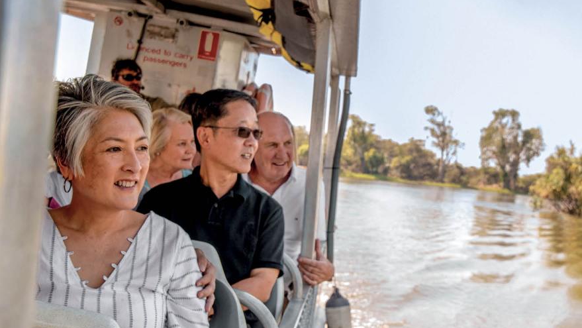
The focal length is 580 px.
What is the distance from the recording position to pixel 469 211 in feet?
91.8

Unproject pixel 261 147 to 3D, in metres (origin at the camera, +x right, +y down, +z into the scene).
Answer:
(-0.17, -0.10, 3.40)

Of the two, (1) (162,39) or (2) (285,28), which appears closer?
(2) (285,28)

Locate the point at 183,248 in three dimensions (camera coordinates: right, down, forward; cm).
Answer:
(-31, 24, 166)

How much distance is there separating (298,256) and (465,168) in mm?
72763

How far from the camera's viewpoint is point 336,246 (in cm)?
1290

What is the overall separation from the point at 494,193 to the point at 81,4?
6214 centimetres

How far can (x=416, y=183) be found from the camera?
68.7 meters

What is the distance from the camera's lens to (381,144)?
73.7 m

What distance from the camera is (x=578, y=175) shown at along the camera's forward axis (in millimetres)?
28574

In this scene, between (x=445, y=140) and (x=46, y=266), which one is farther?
(x=445, y=140)

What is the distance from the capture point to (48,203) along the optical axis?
2.34 m

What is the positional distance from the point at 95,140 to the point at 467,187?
243 feet

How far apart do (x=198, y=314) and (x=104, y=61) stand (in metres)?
3.61

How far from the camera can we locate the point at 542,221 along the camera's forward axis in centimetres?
2392

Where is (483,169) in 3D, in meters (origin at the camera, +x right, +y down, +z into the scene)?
(24.52, 0.66, 71.61)

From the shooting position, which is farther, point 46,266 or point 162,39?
point 162,39

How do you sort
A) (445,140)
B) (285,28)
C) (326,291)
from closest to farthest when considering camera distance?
(285,28), (326,291), (445,140)

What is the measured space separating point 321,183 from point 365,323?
447 centimetres

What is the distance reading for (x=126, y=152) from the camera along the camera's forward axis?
157 cm

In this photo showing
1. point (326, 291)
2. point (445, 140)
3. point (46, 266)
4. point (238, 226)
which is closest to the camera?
point (46, 266)

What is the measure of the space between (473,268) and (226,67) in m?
8.26

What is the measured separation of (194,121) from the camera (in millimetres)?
2616
